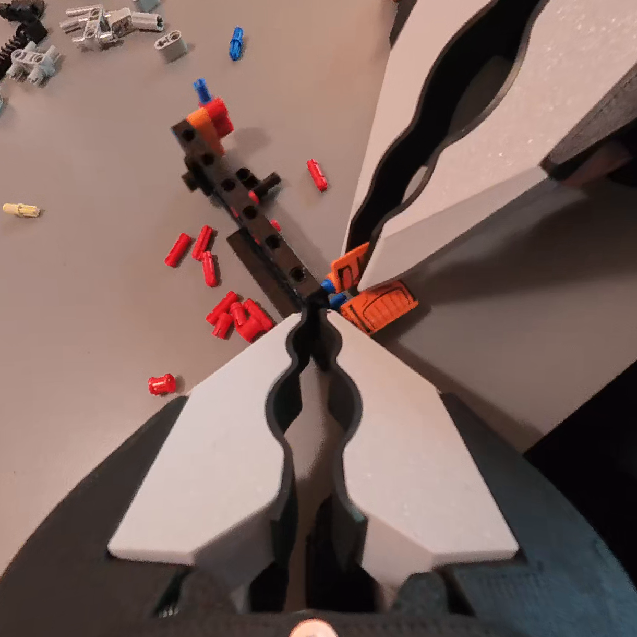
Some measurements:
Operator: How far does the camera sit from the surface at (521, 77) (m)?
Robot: 0.104 m.
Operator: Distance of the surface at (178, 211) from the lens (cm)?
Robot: 19.6 cm.
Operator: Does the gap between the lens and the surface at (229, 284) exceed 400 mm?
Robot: No.
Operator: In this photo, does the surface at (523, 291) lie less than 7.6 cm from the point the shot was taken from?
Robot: No.
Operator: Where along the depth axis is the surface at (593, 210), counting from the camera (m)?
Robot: 0.164 m.
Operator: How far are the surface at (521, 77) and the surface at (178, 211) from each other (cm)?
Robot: 14.4 cm.
